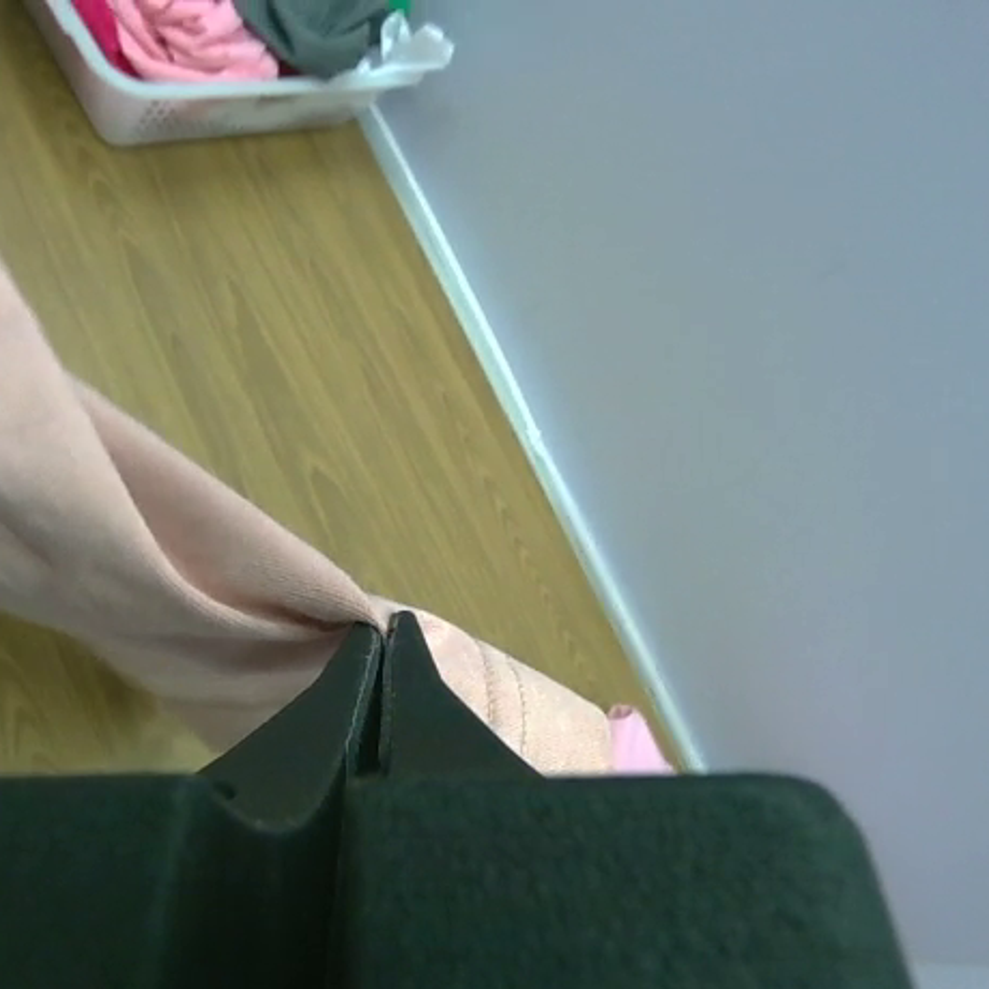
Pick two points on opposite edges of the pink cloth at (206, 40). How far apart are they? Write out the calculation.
Actual span ≈ 11.2 cm
Endpoints: (119, 40), (259, 40)
Span in the image = 259 - 119 = 140 px
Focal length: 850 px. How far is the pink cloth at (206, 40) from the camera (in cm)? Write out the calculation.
Distance = focal length × actual span / span in the image = 850 × 11.2 / 140 = 68.0 cm
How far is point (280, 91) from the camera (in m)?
0.709
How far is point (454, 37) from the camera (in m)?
0.819
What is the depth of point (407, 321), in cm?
83.1
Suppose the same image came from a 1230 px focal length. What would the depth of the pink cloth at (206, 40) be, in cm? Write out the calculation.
Distance = focal length × actual span / span in the image = 1230 × 11.2 / 140 = 98.4 cm
